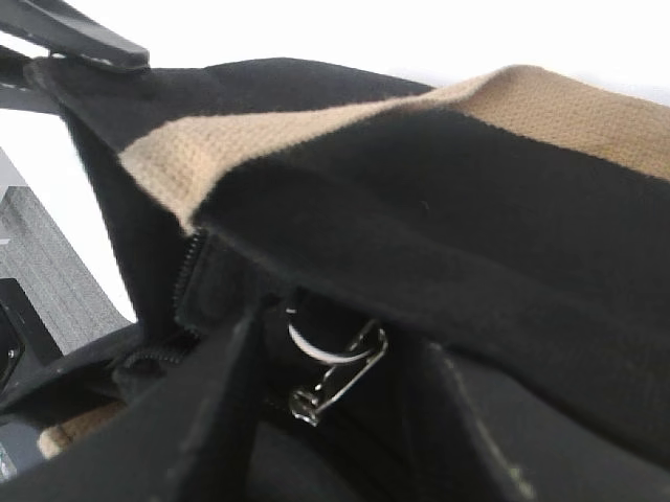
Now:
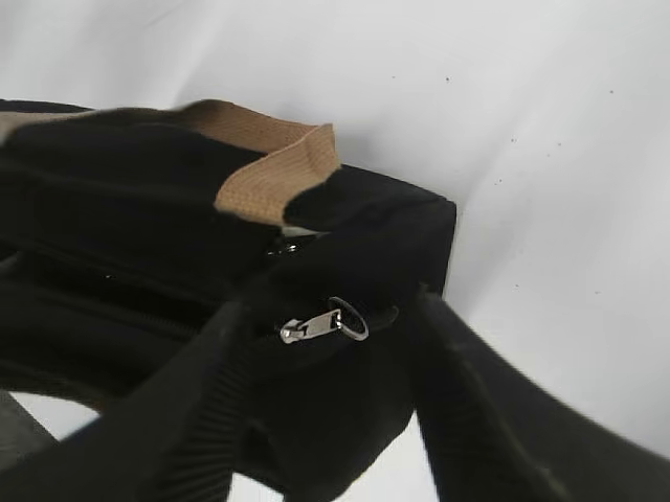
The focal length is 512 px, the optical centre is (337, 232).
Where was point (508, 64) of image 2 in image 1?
out of view
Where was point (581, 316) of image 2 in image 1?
out of view
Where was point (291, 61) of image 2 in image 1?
out of view
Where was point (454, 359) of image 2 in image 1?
on the gripper
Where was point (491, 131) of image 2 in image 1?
out of view
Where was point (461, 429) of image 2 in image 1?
on the gripper
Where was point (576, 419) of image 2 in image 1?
on the gripper
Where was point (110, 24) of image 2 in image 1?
out of view
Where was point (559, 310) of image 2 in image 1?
out of view
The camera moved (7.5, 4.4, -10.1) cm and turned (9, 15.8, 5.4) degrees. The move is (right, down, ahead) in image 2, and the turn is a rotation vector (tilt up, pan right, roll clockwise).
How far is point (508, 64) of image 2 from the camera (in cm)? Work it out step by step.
Match in image 1: out of view, so can't triangulate
Depth by eye ≈ 32.7 cm
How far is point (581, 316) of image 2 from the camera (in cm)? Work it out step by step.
Match in image 1: out of view, so can't triangulate
Depth by eye ≈ 31.8 cm
